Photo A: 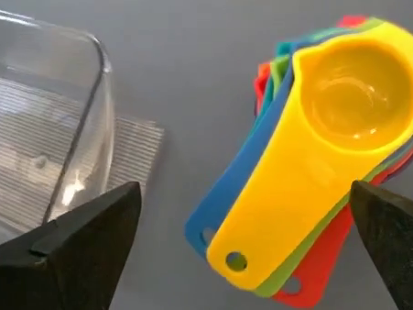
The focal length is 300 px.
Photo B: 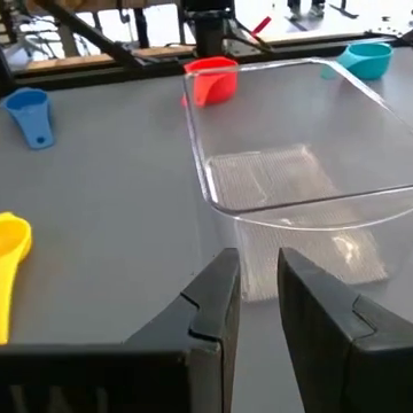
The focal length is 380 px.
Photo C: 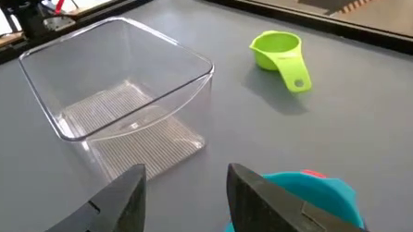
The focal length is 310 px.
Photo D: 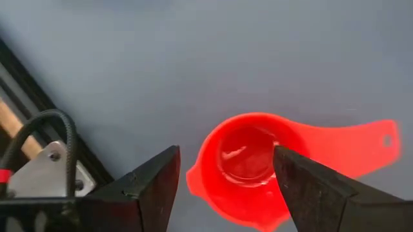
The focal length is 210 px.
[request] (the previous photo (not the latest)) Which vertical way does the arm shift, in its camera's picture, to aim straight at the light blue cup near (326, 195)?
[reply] Down, toward the light blue cup near (326, 195).
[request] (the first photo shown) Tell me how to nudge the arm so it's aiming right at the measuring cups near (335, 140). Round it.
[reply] Shift 4 centimetres right and 1 centimetre up.
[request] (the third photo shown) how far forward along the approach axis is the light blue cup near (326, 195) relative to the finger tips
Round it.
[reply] Looks like 9 centimetres.
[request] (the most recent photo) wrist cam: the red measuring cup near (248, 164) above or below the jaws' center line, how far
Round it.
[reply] 4 centimetres down in the tool frame.
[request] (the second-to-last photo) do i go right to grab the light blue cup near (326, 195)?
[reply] yes
